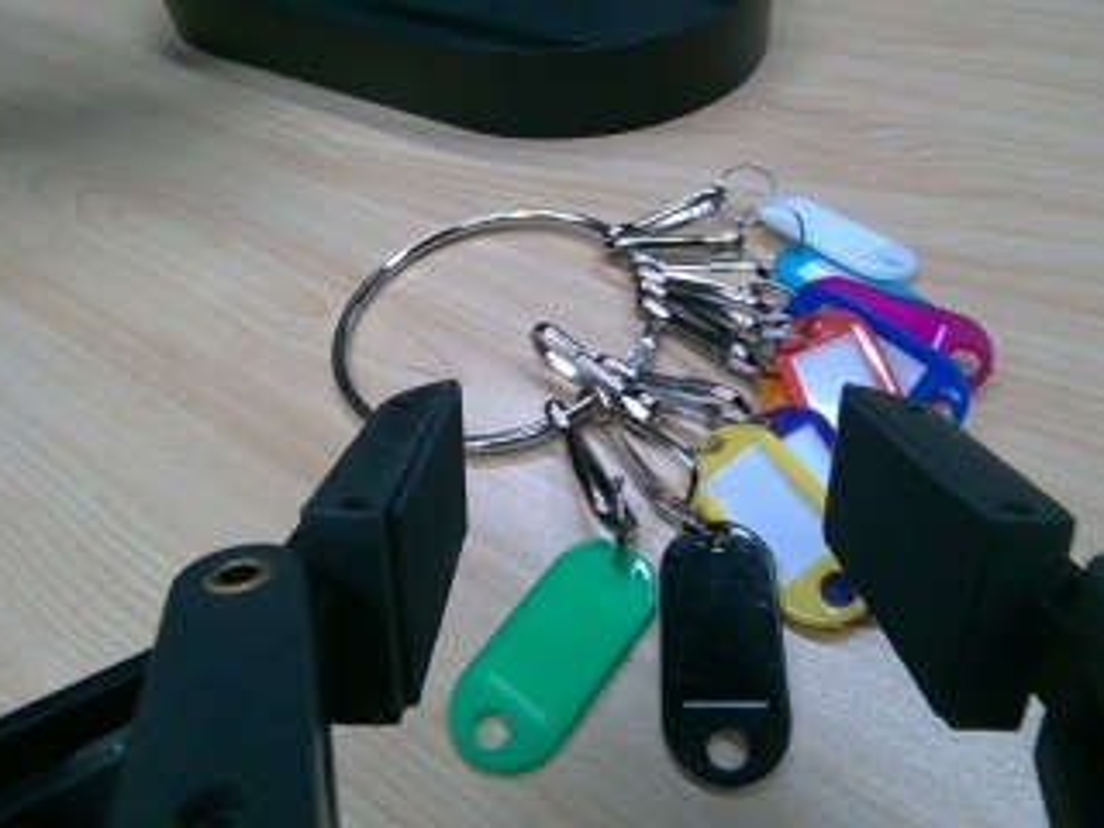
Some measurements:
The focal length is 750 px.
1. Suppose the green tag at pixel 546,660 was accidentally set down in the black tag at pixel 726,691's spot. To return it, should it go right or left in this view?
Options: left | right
left
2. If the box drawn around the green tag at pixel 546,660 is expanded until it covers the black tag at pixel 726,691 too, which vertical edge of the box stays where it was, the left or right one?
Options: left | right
left
